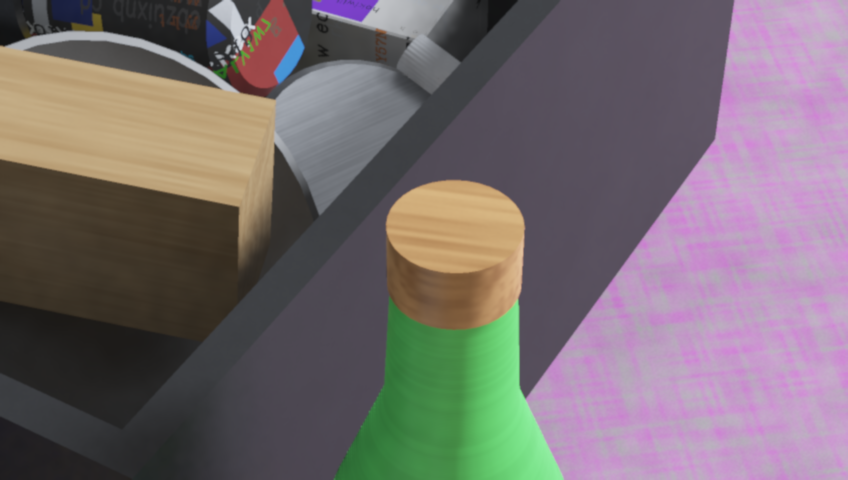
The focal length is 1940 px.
Operator: How do the cap seen at (426, 63) and the spot at (81, 234) compare, which is closer to the camera?
Robot: the spot at (81, 234)
Operator: Checking: how far is the spot at (713, 113) from my camera right now, in inches?
Robot: approximately 31.0 inches
Operator: From the cap seen at (426, 63), how far is the spot at (468, 45), in inches?
Robot: approximately 3.1 inches
